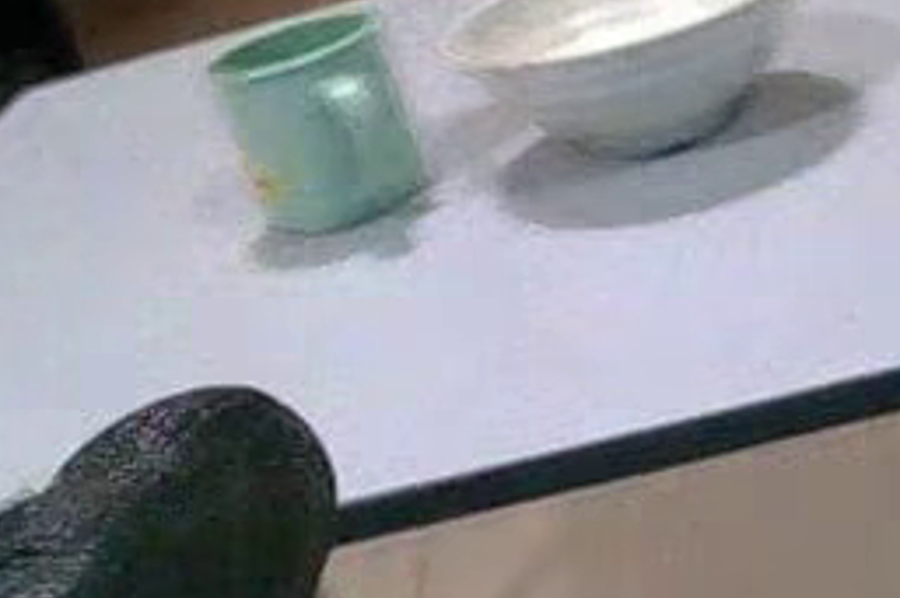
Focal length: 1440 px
Which way should the cup be pushed to move it toward the middle of the photo, left or right? Right.
If the photo were flipped horizontally, which side would the cup be on, left or right? Right.
